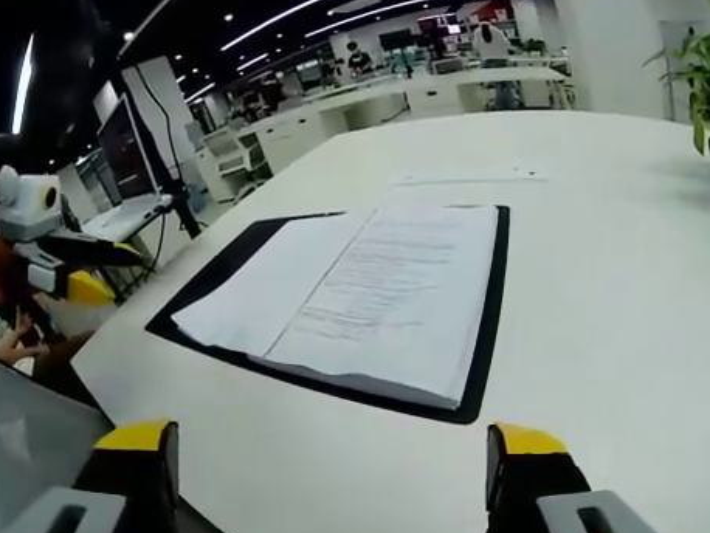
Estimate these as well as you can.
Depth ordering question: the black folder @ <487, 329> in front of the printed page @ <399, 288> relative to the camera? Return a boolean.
True
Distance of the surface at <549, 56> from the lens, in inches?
Approx. 146.8 inches
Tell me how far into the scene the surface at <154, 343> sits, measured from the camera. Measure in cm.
Approx. 39.9 centimetres
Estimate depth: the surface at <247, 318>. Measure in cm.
Approx. 36.9 centimetres
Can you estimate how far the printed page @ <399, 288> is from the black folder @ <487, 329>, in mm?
Approx. 103 millimetres
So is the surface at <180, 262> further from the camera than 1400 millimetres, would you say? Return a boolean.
False
